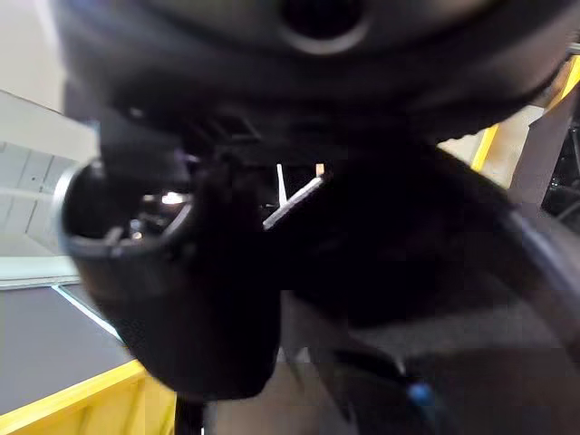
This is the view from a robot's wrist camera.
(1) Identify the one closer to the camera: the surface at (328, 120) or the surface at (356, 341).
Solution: surface at (328, 120)
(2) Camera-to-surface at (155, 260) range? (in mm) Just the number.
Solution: 48
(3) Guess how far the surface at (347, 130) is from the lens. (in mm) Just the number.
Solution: 54
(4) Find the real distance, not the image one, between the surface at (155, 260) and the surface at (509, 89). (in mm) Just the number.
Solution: 74
